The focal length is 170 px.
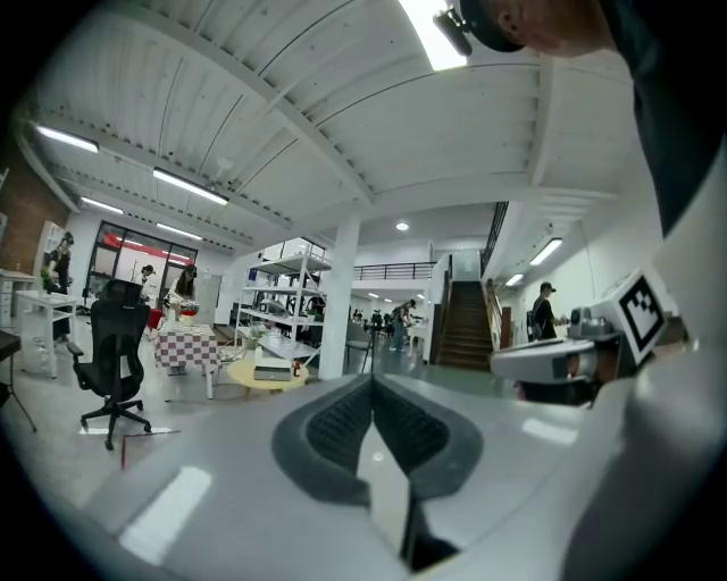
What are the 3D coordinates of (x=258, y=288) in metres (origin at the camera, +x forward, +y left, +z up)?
(2.550, 1.771, 0.004)

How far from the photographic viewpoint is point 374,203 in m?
2.23

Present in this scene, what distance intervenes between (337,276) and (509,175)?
97.34 inches

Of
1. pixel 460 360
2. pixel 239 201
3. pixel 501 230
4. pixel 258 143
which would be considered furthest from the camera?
pixel 460 360

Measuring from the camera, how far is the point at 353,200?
2.43 meters

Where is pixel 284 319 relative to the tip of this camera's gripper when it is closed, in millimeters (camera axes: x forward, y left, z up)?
(1936, 1047, -336)

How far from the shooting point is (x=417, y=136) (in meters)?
1.28

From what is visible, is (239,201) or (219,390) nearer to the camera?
(219,390)

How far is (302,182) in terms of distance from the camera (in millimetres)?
2081

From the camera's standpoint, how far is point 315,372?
2.36 metres

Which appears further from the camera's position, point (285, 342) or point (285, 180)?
point (285, 342)

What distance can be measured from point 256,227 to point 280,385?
3.89m

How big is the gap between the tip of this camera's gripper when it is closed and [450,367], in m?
3.78

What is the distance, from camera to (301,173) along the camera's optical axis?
1.90 meters

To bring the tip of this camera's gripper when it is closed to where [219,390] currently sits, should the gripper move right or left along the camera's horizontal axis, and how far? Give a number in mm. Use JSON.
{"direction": "left", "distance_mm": 1859}

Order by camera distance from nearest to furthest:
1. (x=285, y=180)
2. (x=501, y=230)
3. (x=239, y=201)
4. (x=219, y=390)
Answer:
1. (x=219, y=390)
2. (x=285, y=180)
3. (x=239, y=201)
4. (x=501, y=230)

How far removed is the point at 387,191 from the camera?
2.15 metres

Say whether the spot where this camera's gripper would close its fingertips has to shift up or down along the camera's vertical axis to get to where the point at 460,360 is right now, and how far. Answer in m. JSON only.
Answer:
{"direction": "down", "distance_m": 1.468}

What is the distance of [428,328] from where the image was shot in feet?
11.26

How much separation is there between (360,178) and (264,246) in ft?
10.85

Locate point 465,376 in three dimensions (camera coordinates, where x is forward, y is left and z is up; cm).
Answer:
(256.8, -173.7, -153.4)

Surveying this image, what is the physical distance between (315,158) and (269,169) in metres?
0.69

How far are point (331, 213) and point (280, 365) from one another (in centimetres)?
238.0

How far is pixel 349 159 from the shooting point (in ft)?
5.44

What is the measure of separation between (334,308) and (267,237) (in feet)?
9.80

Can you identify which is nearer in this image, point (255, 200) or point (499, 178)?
point (499, 178)

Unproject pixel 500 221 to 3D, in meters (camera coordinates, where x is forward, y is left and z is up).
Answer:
(3.106, -3.001, 1.507)
